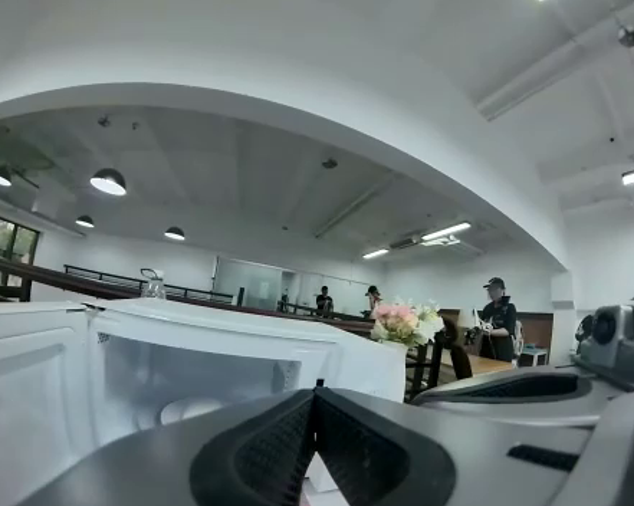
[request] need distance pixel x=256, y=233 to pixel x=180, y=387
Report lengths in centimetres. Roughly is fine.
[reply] 504 cm.
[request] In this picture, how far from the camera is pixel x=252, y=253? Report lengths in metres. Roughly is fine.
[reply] 5.14 m.
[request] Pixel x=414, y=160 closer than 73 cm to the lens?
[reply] No.
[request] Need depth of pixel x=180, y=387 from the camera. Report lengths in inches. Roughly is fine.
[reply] 16 in.
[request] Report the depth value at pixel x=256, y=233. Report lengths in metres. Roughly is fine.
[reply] 5.24 m.
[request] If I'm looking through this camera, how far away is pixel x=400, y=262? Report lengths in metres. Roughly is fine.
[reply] 5.60 m.
